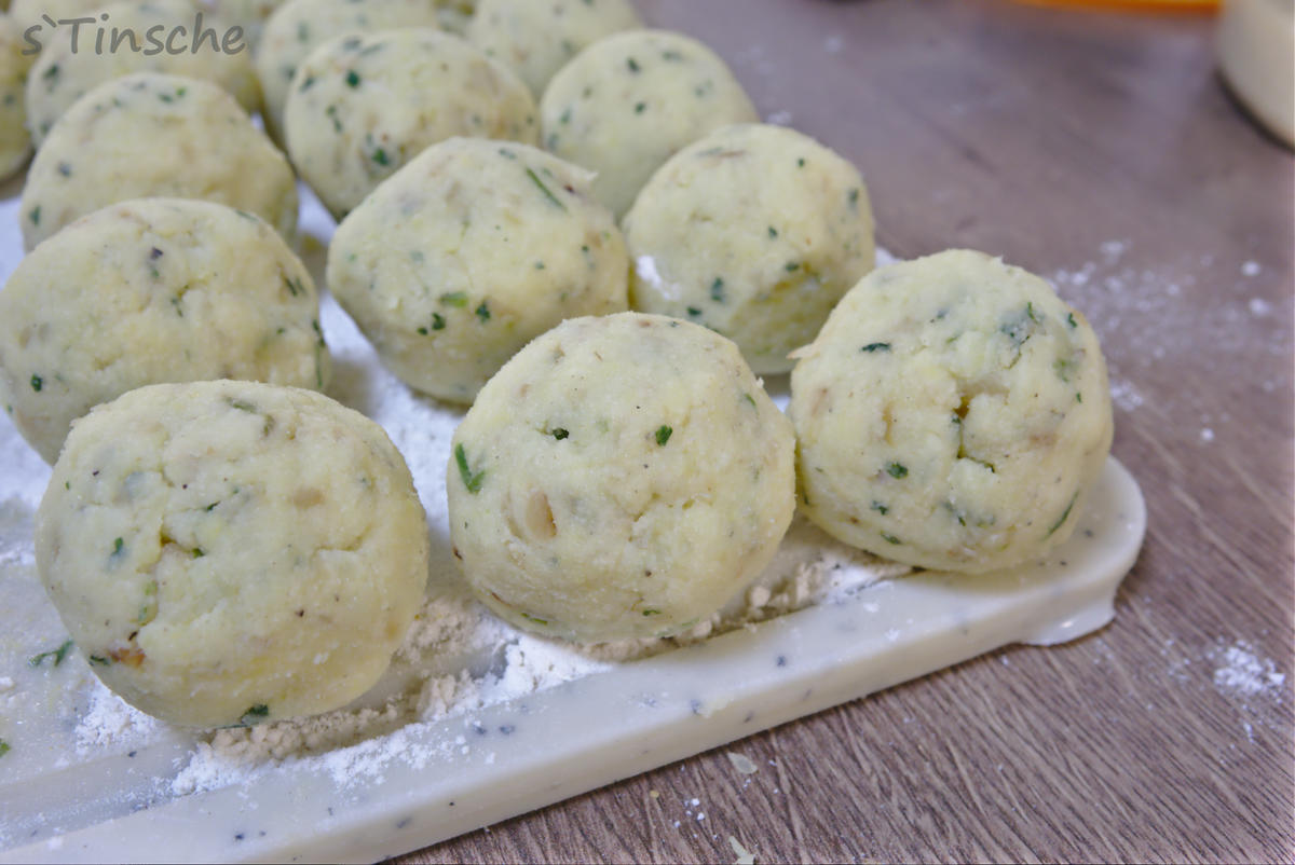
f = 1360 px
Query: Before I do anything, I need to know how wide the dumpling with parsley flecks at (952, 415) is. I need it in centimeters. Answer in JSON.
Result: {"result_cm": 5.7}
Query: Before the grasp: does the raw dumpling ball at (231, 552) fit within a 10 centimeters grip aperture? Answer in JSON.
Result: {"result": true}
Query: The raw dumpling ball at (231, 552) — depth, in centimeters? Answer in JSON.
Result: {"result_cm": 20.3}
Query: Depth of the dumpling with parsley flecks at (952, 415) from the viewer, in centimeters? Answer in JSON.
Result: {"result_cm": 22.6}
